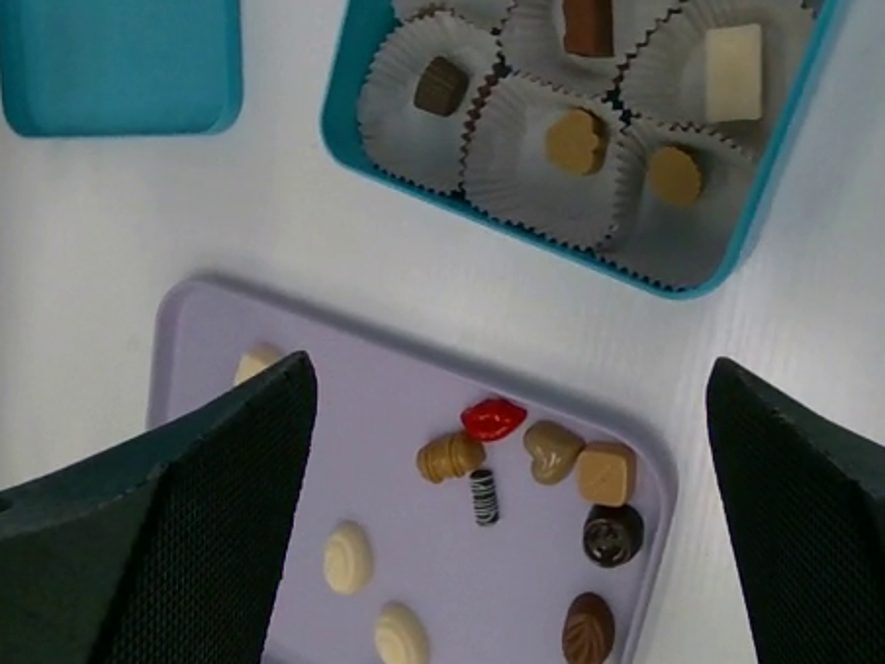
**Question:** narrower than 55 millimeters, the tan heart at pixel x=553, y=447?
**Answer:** Yep

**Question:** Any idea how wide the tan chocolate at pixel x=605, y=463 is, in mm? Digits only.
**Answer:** 26

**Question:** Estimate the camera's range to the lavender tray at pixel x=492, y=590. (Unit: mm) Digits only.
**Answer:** 385

